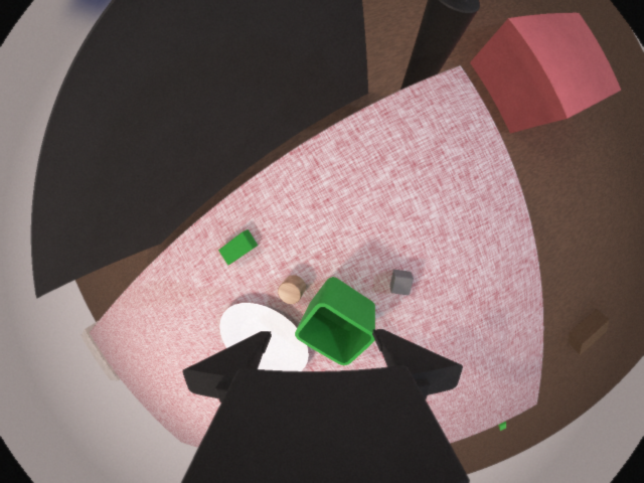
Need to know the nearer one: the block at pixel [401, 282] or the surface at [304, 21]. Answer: Should be the block at pixel [401, 282].
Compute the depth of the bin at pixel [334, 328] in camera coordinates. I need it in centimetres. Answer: Its depth is about 38.0 centimetres.
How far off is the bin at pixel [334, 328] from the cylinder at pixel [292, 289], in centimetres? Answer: About 10.2 centimetres.
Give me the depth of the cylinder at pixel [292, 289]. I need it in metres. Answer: Approximately 0.359 metres.
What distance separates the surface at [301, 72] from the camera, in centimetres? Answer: Looks like 61.1 centimetres.
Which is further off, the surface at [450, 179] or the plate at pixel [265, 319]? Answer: It's the plate at pixel [265, 319].
